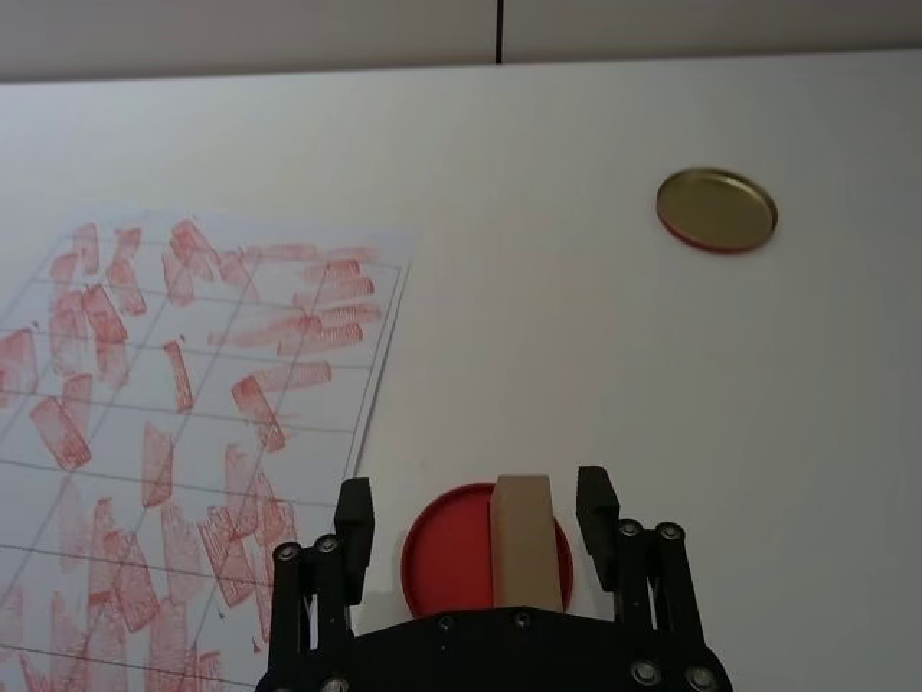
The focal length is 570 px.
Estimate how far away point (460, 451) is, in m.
0.248
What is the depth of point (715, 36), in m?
0.401
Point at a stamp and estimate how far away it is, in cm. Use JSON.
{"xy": [522, 539], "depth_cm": 19.3}
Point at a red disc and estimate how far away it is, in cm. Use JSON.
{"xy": [451, 549], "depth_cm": 22.1}
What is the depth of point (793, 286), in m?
0.296
